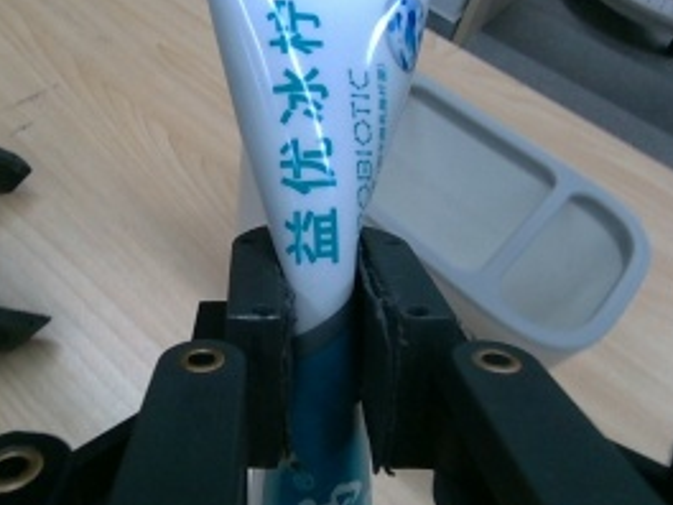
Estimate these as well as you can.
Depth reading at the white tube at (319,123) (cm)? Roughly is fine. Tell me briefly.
Maybe 8 cm.
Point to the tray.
(546,314)
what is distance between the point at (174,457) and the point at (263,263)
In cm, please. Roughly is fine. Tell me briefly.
Estimated: 4 cm.
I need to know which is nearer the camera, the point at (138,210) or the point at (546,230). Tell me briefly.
The point at (546,230) is nearer.
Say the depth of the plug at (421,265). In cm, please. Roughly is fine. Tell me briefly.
I can't tell, because I don't see any plug.
